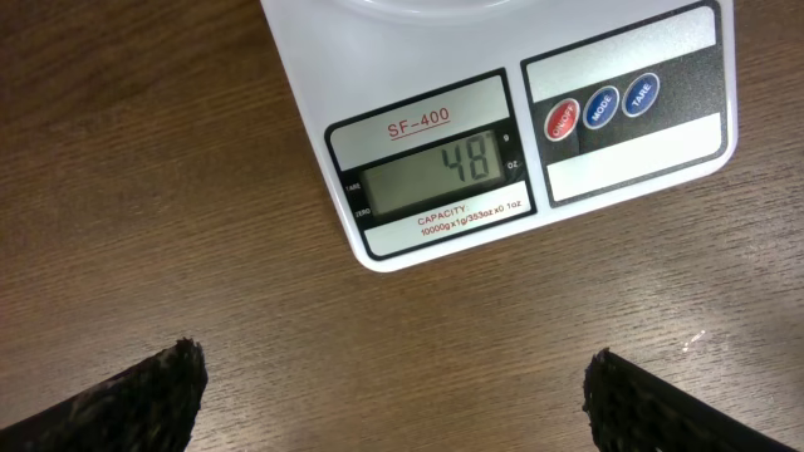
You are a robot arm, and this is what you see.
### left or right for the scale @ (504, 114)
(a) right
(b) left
a

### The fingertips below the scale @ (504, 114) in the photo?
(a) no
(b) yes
b

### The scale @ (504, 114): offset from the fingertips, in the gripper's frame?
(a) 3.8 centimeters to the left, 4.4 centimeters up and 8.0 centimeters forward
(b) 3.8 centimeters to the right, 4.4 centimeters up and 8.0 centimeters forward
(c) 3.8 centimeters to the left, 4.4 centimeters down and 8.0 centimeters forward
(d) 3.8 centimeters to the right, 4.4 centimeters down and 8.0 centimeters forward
b

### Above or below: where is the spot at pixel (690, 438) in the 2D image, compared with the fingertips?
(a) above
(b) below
b

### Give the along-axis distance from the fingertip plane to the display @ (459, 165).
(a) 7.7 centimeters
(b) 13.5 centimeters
a

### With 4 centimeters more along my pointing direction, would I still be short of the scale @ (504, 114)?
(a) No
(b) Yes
b

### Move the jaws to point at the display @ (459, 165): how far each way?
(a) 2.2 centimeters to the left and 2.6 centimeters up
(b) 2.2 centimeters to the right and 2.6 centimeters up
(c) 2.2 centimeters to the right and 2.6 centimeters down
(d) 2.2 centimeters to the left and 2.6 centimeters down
b

